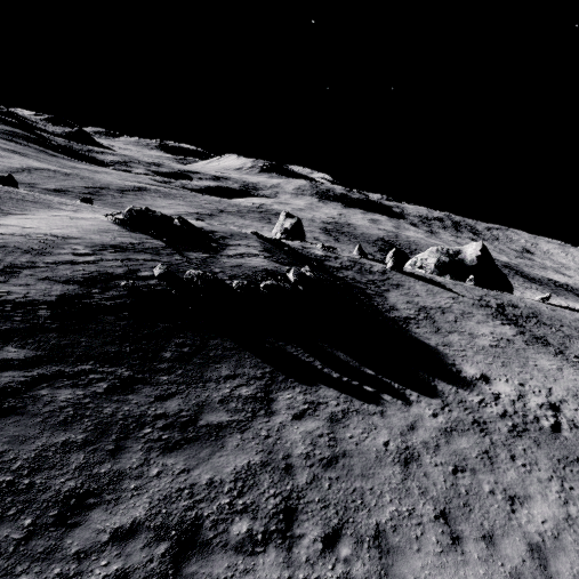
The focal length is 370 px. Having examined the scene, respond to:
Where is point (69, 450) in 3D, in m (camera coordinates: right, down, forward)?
(-4.70, 3.45, 8.22)

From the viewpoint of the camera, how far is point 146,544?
22.7 feet

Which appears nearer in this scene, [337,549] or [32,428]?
[337,549]

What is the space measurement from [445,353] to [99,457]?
1728cm

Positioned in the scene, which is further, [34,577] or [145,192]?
[145,192]

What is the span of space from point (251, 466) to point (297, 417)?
2.71 metres

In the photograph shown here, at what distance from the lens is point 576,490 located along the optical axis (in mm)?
11201

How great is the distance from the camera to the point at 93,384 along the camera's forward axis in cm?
1043

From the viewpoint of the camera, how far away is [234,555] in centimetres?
712

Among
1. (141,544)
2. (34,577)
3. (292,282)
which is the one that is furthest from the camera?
(292,282)

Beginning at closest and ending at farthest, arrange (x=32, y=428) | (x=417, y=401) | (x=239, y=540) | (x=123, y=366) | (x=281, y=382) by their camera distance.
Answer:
(x=239, y=540) < (x=32, y=428) < (x=123, y=366) < (x=281, y=382) < (x=417, y=401)

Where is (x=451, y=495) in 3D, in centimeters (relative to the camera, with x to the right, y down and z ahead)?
(448, 563, 994)

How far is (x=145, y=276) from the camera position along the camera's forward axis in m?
17.2

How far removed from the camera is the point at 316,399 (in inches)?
509

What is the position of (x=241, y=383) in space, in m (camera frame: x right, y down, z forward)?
(-1.59, 3.19, 12.67)

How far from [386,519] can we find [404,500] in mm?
931

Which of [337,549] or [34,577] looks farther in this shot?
[337,549]

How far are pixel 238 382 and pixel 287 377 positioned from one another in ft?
6.46

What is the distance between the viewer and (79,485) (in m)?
7.56

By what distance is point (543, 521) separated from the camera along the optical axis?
9715 mm

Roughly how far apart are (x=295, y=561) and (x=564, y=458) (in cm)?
1120

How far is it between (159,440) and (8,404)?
3.43 m

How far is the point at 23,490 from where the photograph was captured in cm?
712
